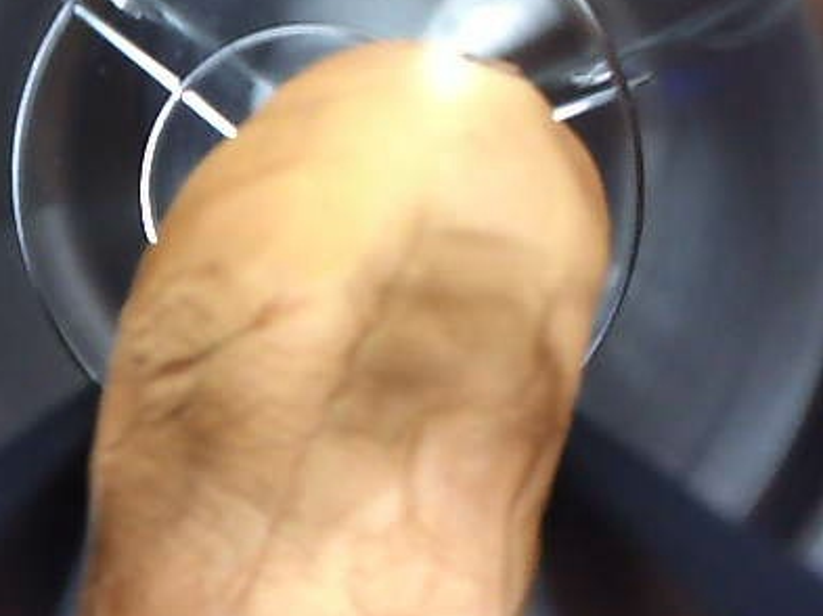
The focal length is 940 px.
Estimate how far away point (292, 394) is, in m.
0.079
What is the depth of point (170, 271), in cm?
8.8
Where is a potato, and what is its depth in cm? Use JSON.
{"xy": [342, 397], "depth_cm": 8.0}
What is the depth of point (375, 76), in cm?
9.0
